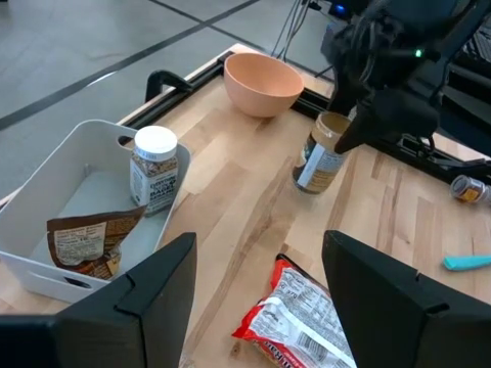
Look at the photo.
<question>In which direction, right or left, would the brown packet @ (x=86, y=238) travel across the frame if it were brought toward the middle?</question>
<answer>Right</answer>
<question>Taking max over x of the image's centre point and the white bin @ (x=79, y=184), which would be picked, the object or the centre?</question>
<answer>The centre</answer>
